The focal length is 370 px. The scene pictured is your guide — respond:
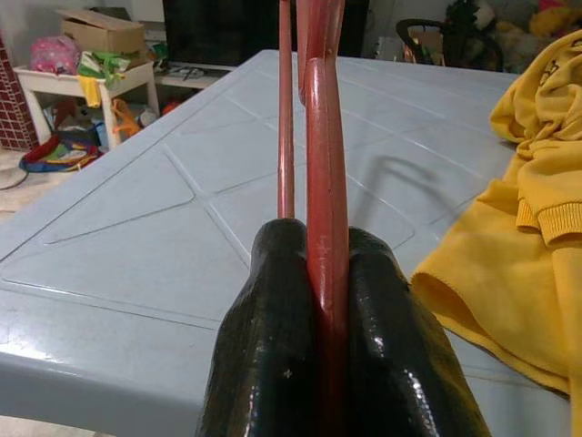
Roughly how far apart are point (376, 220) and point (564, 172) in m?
0.121

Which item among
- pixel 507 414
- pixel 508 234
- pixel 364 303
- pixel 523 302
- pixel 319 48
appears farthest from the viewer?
pixel 508 234

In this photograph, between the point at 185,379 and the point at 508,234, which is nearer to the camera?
the point at 185,379

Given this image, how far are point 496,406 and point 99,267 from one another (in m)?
0.184

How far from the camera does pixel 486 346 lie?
15.9 centimetres

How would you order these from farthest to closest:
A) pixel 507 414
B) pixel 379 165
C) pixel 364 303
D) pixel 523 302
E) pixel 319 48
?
1. pixel 379 165
2. pixel 523 302
3. pixel 507 414
4. pixel 319 48
5. pixel 364 303

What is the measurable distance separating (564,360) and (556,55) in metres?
0.269

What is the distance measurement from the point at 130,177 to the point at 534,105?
0.330 m

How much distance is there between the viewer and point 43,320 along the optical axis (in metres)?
0.154

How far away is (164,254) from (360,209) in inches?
5.03

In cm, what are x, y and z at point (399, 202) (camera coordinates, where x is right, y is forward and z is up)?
(7.4, 26.1, 1.1)

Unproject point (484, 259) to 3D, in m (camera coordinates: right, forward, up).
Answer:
(0.096, 0.188, -0.021)

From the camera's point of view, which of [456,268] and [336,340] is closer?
[336,340]

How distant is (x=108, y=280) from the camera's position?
0.176 m

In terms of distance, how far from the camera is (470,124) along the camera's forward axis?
1.440 feet

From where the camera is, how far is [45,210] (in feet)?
0.730

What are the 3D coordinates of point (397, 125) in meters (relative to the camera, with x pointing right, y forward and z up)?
(0.115, 0.416, 0.104)

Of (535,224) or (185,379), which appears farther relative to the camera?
(535,224)

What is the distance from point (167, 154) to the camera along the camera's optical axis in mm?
305

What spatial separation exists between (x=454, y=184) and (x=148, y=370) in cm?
25.1

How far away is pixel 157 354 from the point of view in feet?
0.474

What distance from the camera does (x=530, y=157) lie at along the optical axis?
0.314 meters

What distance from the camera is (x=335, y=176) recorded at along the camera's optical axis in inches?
2.85
